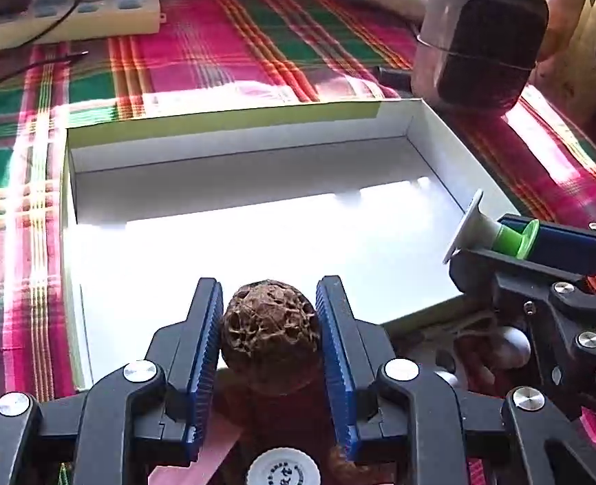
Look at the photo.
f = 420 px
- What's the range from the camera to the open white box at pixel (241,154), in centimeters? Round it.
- 26 cm
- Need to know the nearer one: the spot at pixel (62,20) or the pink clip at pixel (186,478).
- the pink clip at pixel (186,478)
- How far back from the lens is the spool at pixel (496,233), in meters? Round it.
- 0.15 m
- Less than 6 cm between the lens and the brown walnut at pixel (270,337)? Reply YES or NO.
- NO
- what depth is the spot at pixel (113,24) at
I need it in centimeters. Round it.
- 33 cm
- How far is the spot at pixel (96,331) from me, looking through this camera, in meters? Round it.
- 0.17 m
